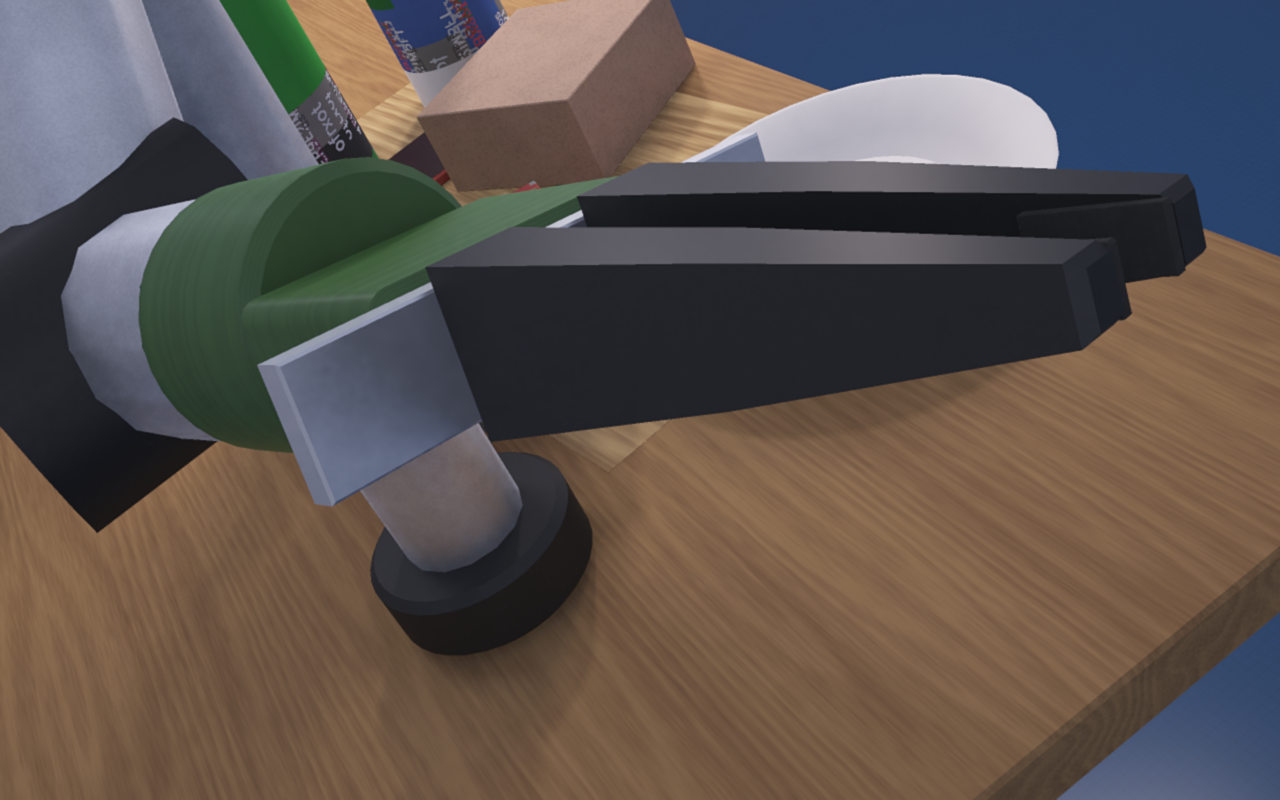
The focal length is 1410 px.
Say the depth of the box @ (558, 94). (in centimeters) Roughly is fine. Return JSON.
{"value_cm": 86}
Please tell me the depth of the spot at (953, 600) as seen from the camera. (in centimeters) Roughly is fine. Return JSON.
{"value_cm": 53}
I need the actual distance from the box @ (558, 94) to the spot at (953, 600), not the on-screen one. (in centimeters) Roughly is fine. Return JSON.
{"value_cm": 45}
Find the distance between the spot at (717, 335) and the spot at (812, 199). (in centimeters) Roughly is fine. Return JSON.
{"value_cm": 3}
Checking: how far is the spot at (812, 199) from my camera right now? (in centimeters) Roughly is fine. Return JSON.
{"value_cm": 20}
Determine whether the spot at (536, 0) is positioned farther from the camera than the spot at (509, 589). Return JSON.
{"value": true}
